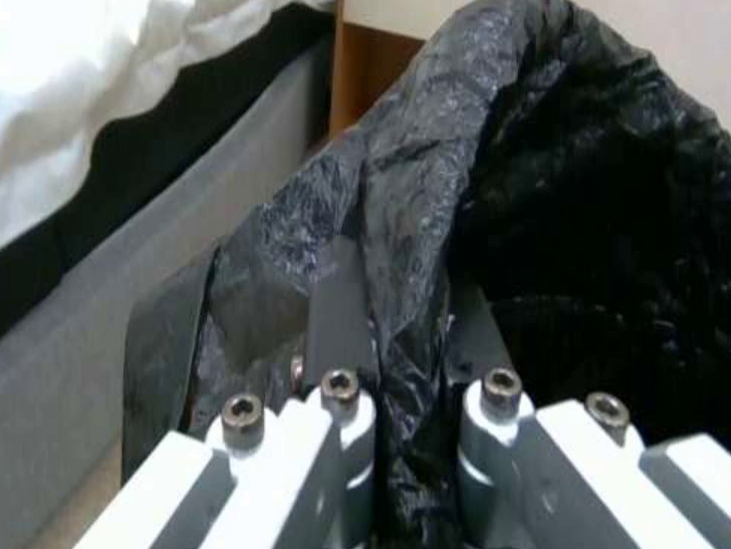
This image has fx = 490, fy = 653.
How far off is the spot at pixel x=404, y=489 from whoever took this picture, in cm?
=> approximately 9.4 centimeters
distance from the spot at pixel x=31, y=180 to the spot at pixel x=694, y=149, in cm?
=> approximately 41.0 centimeters
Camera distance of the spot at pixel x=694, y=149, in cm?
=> approximately 18.1 centimeters
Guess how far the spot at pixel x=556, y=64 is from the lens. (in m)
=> approximately 0.154 meters
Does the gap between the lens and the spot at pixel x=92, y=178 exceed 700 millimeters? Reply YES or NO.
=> NO
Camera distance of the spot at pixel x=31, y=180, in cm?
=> approximately 35.3 centimeters
